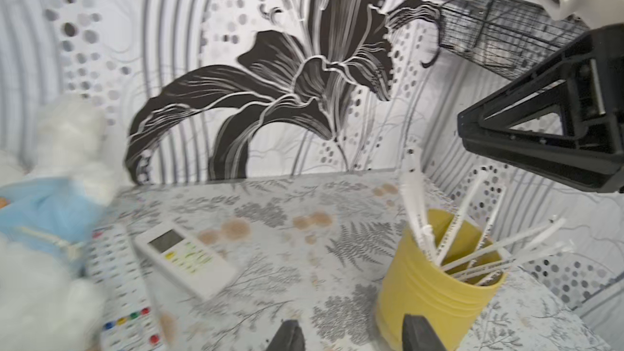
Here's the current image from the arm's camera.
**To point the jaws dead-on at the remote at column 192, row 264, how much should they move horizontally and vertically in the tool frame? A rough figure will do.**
In the end effector's frame, pointing the fingers straight at the remote at column 192, row 264 calls for a shift of 0.20 metres left and 0.22 metres down.

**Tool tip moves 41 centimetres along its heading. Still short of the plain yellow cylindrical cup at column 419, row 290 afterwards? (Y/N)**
N.

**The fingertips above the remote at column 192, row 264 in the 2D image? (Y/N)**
N.

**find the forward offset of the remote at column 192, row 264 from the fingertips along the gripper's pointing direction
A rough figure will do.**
0.24 metres.

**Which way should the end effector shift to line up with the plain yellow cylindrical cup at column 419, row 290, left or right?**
I'd say right.

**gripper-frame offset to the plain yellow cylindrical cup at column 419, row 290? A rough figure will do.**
It's 0.07 metres right, 0.19 metres down and 0.18 metres forward in the gripper's frame.

